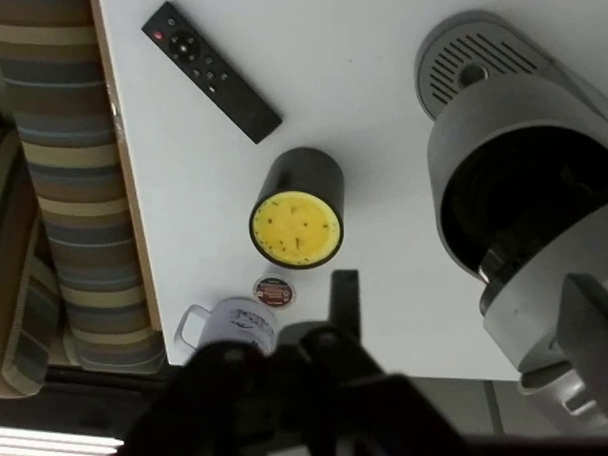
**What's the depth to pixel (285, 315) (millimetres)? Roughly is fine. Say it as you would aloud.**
Seven hundred fifty-three millimetres

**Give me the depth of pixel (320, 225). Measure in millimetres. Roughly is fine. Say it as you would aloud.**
Five hundred sixty-nine millimetres

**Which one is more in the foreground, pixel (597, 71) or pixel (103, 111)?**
Pixel (597, 71)

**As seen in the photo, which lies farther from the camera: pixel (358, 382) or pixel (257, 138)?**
Pixel (257, 138)

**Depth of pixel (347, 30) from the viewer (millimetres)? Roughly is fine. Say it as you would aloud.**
Five hundred sixty-eight millimetres

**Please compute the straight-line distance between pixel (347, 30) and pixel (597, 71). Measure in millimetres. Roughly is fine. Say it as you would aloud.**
Two hundred fifty millimetres

